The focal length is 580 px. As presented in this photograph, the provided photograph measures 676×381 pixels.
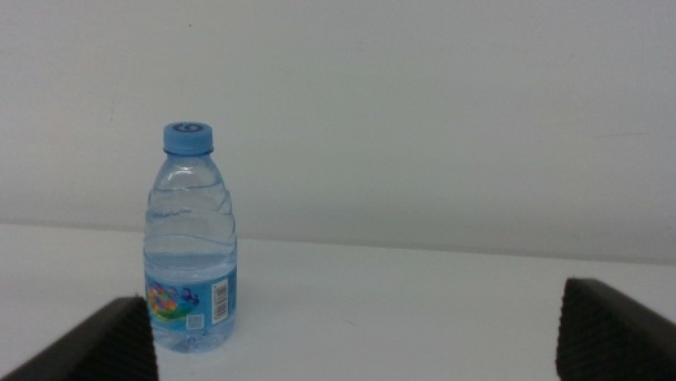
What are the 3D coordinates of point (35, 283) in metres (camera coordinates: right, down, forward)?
(-0.256, 0.078, 0.493)

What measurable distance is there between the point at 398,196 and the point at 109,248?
1.031 ft

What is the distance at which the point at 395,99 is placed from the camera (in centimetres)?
63.1

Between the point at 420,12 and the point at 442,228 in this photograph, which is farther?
the point at 442,228

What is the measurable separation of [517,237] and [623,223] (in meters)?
0.122

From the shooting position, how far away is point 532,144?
652 millimetres

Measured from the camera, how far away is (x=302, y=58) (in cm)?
61.4

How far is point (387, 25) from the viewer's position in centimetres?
60.2

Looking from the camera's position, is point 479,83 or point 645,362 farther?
point 479,83

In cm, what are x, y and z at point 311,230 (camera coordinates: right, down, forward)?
(-3.1, 4.6, 68.6)

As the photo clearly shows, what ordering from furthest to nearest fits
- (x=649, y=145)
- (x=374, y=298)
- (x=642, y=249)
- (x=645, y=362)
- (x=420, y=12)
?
(x=642, y=249)
(x=649, y=145)
(x=420, y=12)
(x=374, y=298)
(x=645, y=362)

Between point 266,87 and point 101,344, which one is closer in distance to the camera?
point 101,344

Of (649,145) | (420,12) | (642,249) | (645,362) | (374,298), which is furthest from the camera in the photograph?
(642,249)

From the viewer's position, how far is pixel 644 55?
2.025 ft

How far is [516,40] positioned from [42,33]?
48.7 cm

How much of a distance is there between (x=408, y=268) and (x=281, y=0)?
0.986 ft

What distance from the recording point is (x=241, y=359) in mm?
433

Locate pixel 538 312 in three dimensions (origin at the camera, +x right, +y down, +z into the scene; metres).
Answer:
(0.184, 0.113, 0.545)

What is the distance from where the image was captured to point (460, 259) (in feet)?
2.061

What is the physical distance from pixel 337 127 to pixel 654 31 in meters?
0.340

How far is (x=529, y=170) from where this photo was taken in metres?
0.664

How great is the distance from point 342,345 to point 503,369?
4.96 inches

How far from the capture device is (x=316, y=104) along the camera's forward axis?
2.074 ft
